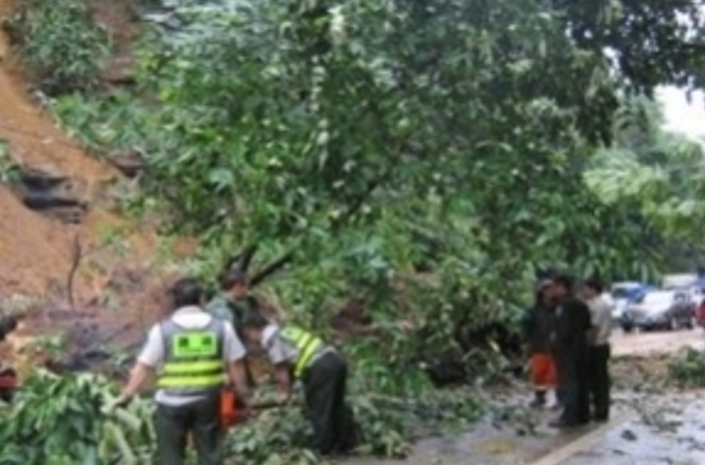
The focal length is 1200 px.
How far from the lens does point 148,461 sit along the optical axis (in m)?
8.47

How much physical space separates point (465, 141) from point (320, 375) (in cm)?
303

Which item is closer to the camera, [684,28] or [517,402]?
[684,28]

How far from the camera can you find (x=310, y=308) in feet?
45.6

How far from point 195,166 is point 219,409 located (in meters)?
4.16

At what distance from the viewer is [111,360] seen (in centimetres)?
1504

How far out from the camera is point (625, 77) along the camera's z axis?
1242cm

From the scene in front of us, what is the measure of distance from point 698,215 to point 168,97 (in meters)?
8.57

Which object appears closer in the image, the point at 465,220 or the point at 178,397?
the point at 178,397

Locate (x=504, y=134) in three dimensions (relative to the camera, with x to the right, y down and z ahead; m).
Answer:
(1.52, -0.98, 12.15)

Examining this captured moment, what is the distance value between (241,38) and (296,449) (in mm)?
3786

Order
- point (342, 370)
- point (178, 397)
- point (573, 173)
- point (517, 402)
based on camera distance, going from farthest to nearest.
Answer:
point (517, 402)
point (573, 173)
point (342, 370)
point (178, 397)

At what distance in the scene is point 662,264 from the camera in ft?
45.9

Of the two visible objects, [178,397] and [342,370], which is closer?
[178,397]

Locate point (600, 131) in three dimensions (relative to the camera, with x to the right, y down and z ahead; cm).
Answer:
(250, -101, 1231)

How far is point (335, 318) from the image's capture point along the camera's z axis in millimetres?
16317

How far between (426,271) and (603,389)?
2726 millimetres

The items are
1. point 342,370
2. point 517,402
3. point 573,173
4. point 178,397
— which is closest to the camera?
point 178,397

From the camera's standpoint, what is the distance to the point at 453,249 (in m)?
14.2

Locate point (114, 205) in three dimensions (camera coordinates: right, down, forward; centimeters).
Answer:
(-409, -46, 2058)

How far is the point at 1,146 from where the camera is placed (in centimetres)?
2001

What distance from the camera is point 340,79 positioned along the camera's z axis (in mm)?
11210

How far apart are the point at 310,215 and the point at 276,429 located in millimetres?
2128
